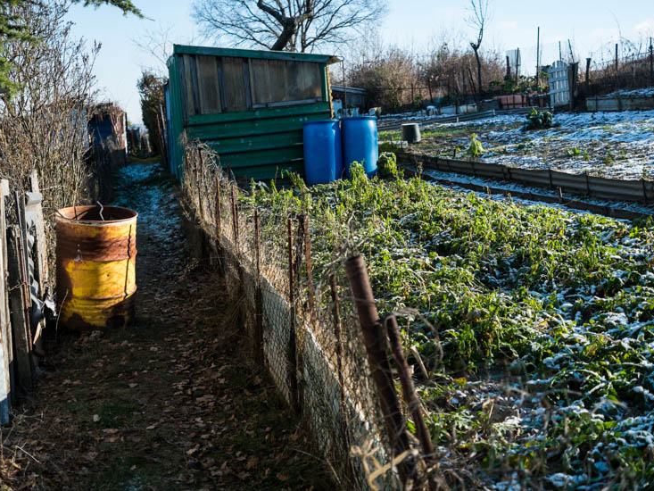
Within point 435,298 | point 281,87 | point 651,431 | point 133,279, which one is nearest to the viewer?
point 651,431

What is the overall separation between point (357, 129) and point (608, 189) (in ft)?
16.7

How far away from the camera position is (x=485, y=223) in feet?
23.7

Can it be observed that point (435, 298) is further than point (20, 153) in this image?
No

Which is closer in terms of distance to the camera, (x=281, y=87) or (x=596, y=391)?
(x=596, y=391)

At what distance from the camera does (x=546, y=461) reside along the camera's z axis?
3.35 m

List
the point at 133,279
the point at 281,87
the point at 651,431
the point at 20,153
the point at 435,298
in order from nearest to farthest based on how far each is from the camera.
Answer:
the point at 651,431 < the point at 435,298 < the point at 133,279 < the point at 20,153 < the point at 281,87

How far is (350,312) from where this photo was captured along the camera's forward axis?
3.02 meters

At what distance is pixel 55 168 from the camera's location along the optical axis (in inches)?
359

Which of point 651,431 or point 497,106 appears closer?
point 651,431

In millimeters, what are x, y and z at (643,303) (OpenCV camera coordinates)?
(2374, 438, 4912)

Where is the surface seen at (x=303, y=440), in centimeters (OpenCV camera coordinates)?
(-15, 125, 422)

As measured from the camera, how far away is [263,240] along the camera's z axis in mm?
6494

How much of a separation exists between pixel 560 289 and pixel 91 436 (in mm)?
3967

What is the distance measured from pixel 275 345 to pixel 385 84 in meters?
33.4

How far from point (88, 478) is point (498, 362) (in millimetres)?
2829

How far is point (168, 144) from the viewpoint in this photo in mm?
20701

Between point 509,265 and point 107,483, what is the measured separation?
4.08 metres

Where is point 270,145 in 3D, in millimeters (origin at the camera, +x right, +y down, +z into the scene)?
(-1171, -2074, 13675)

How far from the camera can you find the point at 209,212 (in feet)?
29.0

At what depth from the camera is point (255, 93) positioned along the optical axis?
13574 millimetres

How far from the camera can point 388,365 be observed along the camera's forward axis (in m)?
2.42

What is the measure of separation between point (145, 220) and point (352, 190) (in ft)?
16.5
